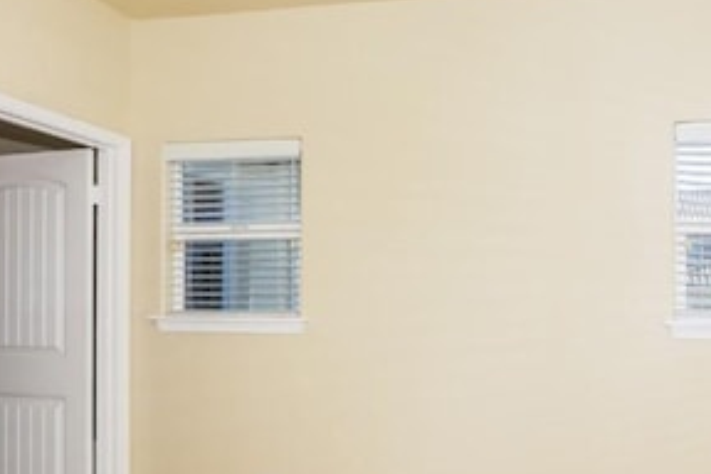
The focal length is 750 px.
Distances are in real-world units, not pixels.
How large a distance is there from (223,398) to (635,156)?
2190 mm

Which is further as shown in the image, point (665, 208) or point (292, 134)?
point (292, 134)

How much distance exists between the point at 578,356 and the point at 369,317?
37.7 inches

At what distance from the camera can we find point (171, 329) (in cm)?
378

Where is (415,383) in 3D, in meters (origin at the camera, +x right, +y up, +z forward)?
(0.28, -0.66, 3.31)

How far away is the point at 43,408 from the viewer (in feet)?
12.7

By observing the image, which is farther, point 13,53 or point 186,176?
point 186,176

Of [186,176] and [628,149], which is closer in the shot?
[628,149]

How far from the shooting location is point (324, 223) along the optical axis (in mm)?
3519

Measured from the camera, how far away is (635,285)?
2980mm

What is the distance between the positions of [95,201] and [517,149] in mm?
2009

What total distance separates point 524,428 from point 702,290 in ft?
3.14

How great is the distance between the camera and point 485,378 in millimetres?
3191

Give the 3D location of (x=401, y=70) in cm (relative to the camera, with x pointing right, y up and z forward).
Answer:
(22, 75, 343)

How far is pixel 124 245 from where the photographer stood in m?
3.84

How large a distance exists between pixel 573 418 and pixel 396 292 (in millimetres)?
957

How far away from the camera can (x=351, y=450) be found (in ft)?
11.2

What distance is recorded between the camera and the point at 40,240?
3918 millimetres

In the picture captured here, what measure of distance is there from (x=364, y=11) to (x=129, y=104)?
125 centimetres

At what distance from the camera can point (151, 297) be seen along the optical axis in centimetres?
385

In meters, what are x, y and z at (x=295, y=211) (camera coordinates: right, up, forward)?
(-0.26, 0.12, 3.64)
